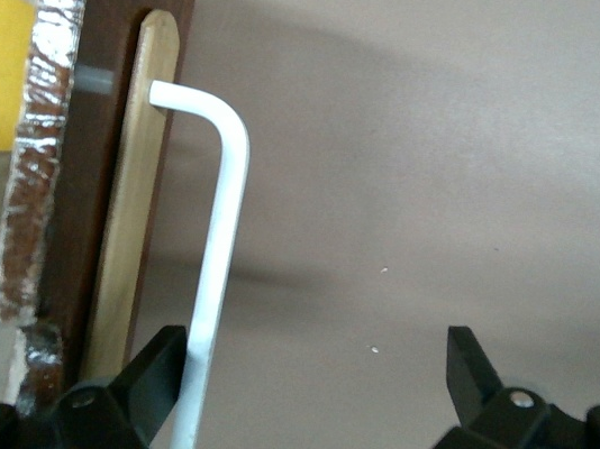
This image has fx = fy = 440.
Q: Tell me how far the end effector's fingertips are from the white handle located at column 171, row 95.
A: Something like 10.4 cm.
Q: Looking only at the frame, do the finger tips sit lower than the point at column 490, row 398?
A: No.
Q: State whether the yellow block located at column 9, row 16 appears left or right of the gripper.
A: I'd say left.
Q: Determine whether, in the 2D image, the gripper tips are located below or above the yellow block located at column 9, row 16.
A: In the 2D image, the gripper tips are below the yellow block located at column 9, row 16.
